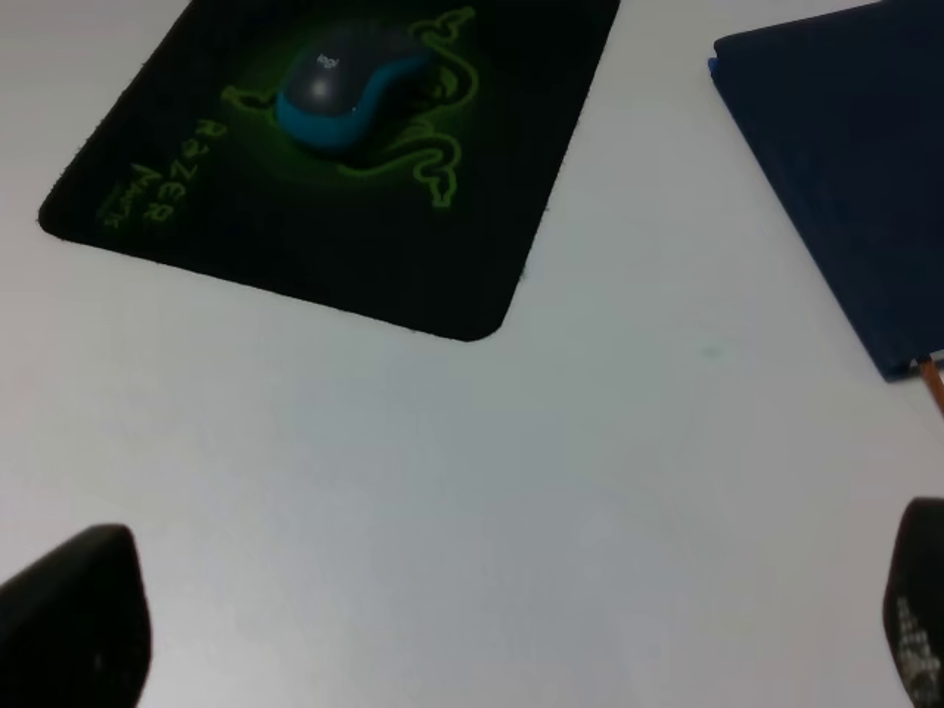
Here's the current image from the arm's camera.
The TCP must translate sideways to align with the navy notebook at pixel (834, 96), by 0.179 m right.
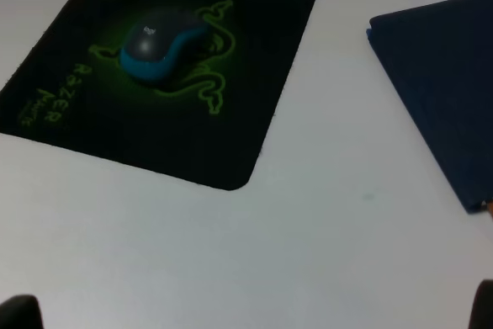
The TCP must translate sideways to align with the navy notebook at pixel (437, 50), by 0.179 m right.
